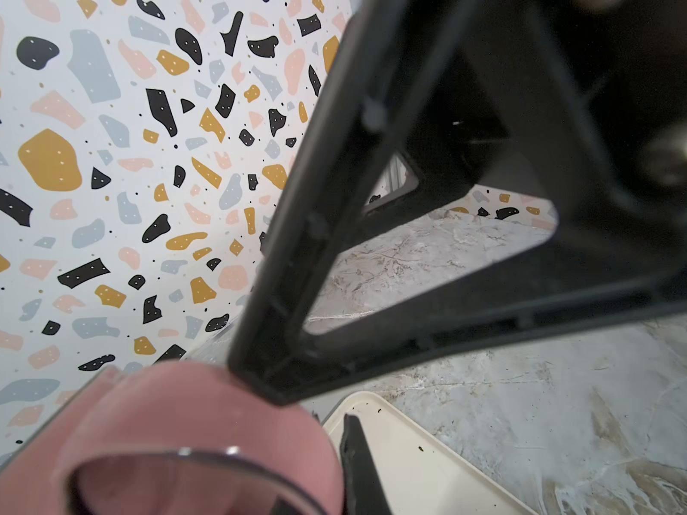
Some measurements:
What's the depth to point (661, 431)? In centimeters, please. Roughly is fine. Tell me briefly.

Relative to the camera, point (661, 431) sits at a depth of 29 cm.

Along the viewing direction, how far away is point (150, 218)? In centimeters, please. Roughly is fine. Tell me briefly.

In this image, the depth of point (150, 218) is roughly 44 cm.

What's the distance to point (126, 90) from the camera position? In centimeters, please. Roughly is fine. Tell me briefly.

In this image, the depth of point (126, 90) is roughly 39 cm.

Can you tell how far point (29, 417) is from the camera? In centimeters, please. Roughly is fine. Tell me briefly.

The camera is separated from point (29, 417) by 38 cm.

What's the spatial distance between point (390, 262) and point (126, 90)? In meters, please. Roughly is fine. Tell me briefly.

A straight line from point (390, 262) to point (126, 90) would be 0.49 m long.

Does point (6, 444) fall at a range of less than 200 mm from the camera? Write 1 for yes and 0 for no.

0

